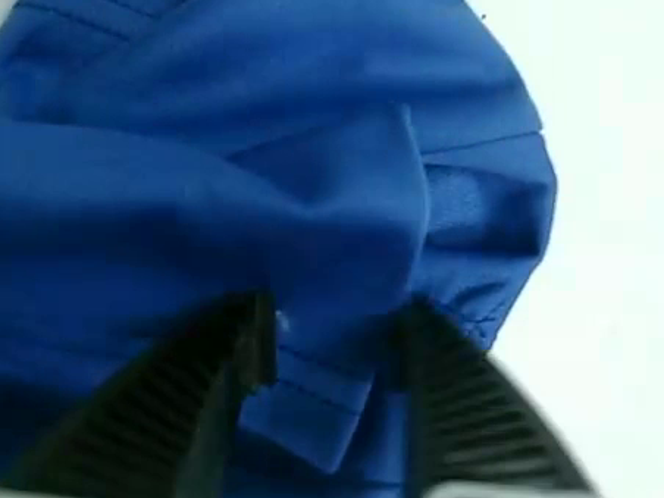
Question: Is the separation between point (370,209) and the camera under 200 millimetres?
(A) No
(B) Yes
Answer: (B) Yes

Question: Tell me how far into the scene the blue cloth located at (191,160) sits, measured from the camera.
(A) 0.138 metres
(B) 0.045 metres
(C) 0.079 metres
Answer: (A) 0.138 metres

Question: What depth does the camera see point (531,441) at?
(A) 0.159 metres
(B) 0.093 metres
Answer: (B) 0.093 metres

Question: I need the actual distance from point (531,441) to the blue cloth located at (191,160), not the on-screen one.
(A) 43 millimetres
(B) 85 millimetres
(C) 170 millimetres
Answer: (B) 85 millimetres

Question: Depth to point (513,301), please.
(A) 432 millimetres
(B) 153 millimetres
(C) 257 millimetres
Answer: (B) 153 millimetres

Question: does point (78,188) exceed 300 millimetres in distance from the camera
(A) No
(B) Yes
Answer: (A) No

